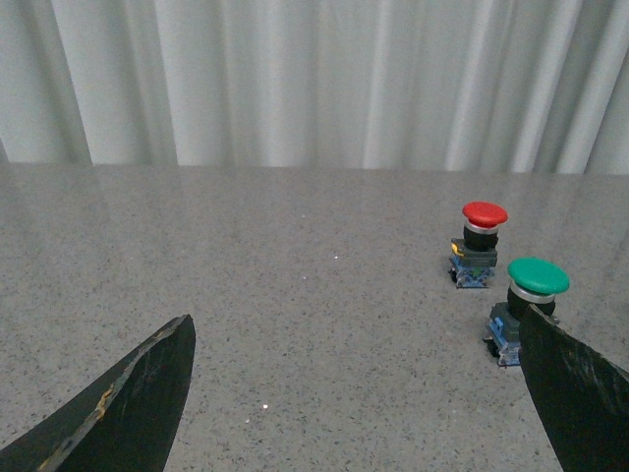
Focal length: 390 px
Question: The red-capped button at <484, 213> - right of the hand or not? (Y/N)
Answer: Y

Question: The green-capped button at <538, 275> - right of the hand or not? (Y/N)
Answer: Y

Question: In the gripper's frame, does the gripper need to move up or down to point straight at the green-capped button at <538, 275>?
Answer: down

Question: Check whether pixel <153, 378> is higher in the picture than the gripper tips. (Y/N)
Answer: N

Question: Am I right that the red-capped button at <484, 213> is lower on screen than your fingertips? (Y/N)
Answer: N

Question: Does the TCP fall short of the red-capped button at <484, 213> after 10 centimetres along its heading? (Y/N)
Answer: Y

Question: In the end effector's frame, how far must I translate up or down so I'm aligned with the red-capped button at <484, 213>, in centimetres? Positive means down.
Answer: 7.9

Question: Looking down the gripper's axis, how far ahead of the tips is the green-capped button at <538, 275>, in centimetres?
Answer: 13.8

